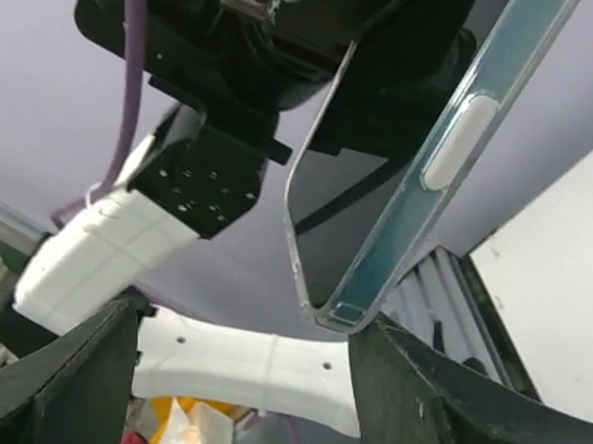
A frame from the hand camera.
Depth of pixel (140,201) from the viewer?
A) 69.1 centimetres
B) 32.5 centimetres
B)
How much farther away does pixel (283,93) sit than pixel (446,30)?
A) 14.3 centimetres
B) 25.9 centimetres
A)
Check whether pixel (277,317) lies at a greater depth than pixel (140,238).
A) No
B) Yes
B)
